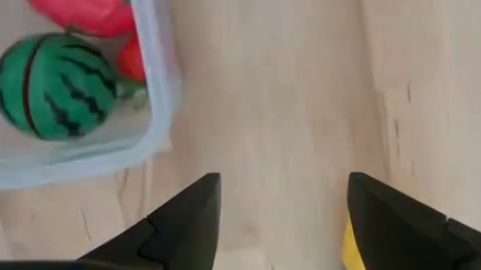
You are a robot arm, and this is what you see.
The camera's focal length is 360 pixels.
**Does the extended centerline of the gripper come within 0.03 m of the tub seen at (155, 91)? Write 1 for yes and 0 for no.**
0

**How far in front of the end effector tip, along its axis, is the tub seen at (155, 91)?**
5.1 cm

